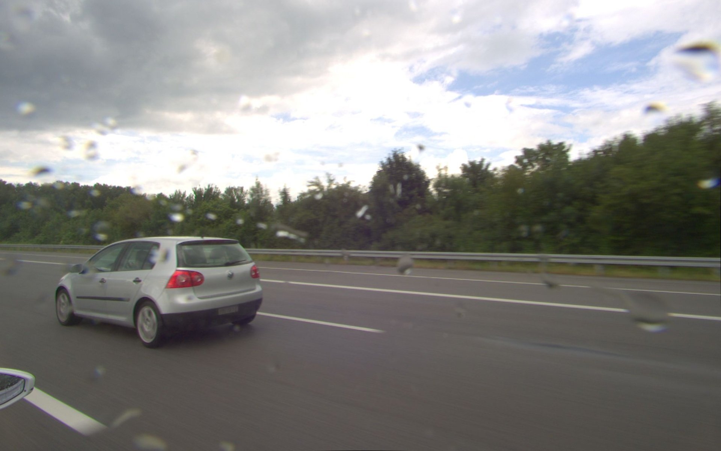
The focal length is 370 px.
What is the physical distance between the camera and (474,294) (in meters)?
9.40

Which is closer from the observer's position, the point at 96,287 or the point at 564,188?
the point at 96,287

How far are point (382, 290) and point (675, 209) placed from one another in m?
18.1

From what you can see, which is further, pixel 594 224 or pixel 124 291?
pixel 594 224

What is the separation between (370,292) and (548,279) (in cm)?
727

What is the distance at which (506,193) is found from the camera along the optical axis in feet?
83.9

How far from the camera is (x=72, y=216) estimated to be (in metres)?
78.4

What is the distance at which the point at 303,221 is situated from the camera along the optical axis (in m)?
32.4

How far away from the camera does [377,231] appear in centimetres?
3009

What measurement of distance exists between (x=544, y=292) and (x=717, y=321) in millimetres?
3710

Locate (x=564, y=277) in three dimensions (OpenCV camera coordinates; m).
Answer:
(7.61, 1.61, 13.78)

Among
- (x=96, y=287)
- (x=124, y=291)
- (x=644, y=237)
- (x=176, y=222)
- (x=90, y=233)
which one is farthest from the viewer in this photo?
(x=90, y=233)

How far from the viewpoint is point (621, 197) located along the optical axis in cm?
2072

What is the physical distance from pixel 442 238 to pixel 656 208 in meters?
12.0

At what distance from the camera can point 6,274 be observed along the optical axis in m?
15.0

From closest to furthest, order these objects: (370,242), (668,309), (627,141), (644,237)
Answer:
(668,309) → (644,237) → (627,141) → (370,242)

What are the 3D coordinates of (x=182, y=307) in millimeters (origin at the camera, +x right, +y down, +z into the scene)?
(-2205, 887, 4549)

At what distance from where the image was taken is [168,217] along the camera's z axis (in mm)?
47914

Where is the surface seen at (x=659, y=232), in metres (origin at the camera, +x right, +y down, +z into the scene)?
(16.62, 0.01, 20.51)

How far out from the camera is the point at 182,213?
164 feet

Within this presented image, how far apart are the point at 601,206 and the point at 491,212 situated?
256 inches

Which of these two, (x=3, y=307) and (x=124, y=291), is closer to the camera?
(x=124, y=291)

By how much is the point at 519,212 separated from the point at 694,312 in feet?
59.8
